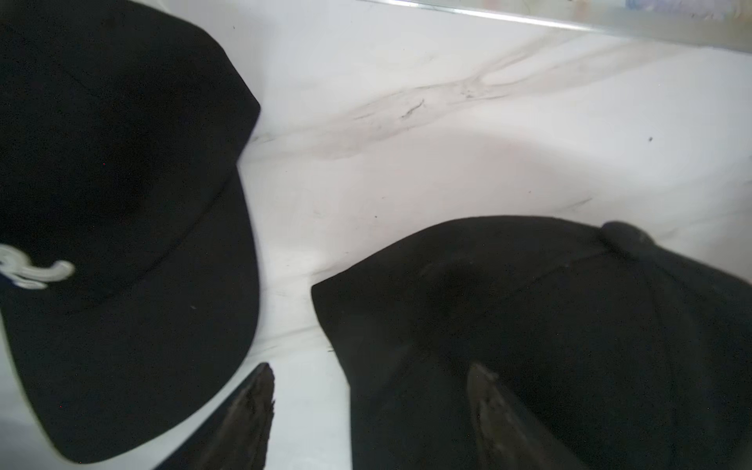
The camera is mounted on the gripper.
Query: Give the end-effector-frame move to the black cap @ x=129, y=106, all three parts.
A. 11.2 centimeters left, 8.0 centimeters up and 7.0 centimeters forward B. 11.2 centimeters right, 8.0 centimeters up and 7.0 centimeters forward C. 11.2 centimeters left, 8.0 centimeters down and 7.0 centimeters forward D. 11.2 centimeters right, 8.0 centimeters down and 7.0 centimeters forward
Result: A
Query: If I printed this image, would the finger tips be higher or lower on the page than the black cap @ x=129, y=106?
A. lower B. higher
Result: A
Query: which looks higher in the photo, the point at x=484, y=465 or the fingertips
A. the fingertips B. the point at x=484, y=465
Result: A
